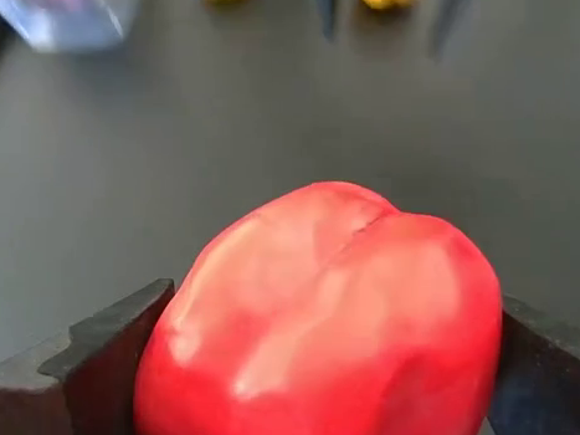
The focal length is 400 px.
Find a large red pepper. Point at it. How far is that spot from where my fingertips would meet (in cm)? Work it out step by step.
Where the fingertips would meet: pixel (312, 296), depth ≈ 11.0 cm
Large red pepper: pixel (323, 347), depth ≈ 6.4 cm
Forward = object depth - fingertip depth = 6.4 - 11.0 = -4.6 cm
Right of the fingertips ≈ -0.2 cm
Down from the fingertips ≈ 0.0 cm
Distance = sqrt(forward^2 + right^2 + down^2) = sqrt((-4.6)^2 + (-0.2)^2 + 0.0^2) = 4.6 cm
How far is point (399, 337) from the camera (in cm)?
6.5
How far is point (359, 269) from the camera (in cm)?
7.3
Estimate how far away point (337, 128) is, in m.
0.365
